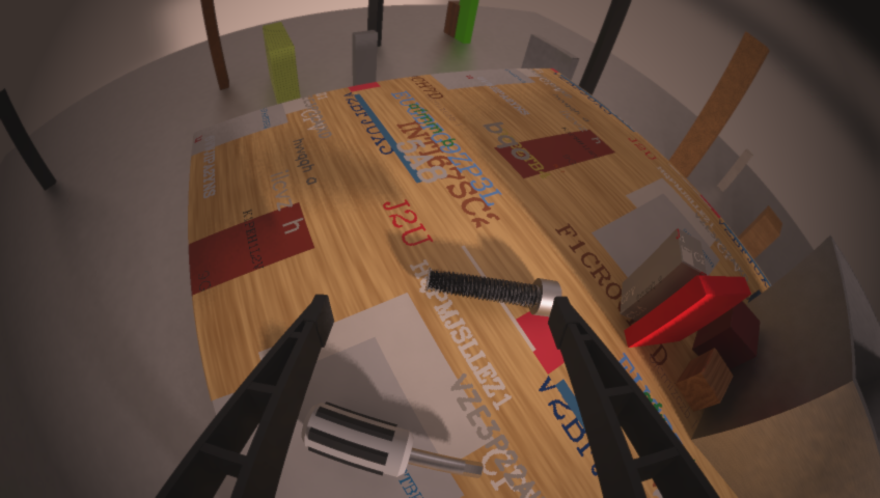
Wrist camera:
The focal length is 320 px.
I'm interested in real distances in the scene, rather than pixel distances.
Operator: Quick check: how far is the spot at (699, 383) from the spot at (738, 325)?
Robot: roughly 5.9 centimetres
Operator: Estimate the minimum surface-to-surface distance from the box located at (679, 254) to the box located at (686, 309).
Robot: roughly 0.4 centimetres
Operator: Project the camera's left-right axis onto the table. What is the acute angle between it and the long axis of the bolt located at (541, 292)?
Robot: roughly 7 deg
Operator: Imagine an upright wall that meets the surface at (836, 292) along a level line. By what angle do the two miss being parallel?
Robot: roughly 0 deg
